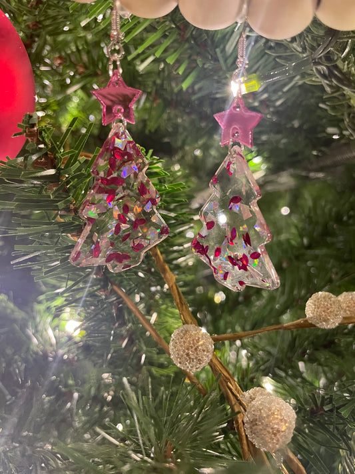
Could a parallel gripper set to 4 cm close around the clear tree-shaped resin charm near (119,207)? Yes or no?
Yes.

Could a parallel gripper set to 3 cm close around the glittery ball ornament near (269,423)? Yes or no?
Yes.

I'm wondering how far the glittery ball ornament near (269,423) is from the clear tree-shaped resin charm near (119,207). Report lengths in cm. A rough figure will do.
7

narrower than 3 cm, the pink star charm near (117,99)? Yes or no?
Yes.

